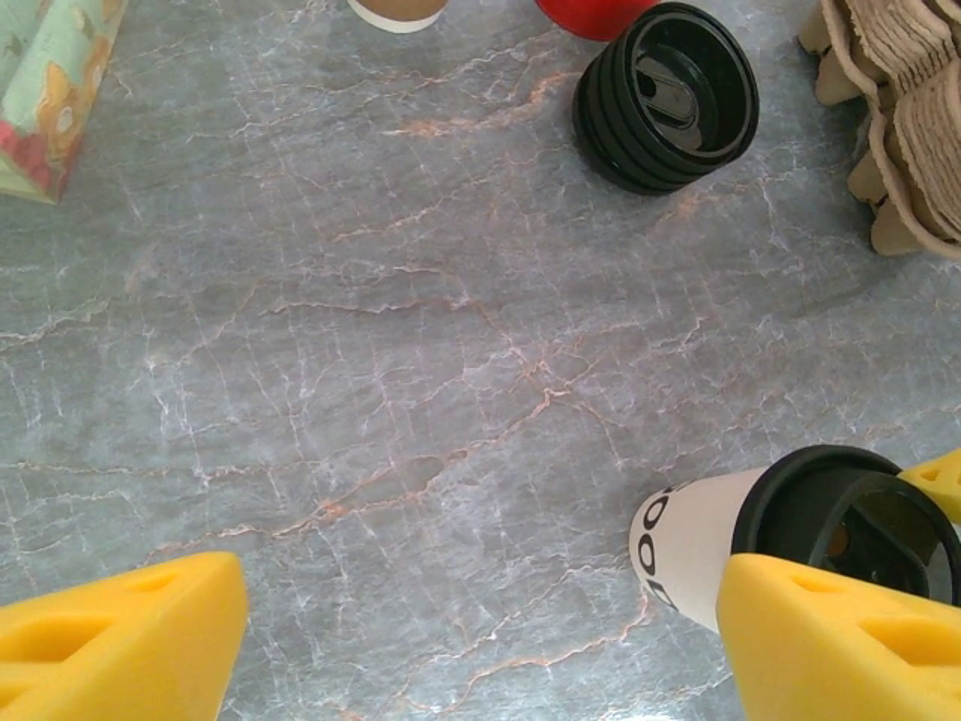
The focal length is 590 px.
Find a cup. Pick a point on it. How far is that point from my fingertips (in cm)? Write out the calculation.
Where the fingertips would meet: at (480, 580), depth ≈ 9.4 cm
Cup: at (832, 506), depth ≈ 19.7 cm
Forward = object depth − fingertip depth = 19.7 − 9.4 = 10.3 cm
Right of the fingertips ≈ 12.0 cm
Down from the fingertips ≈ 1.4 cm
Distance = √(forward² + right² + down²) = √(10.3² + 12.0² + 1.4²) = 15.9 cm
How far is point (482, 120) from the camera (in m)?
0.340
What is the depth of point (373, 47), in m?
0.333
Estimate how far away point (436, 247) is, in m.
0.316
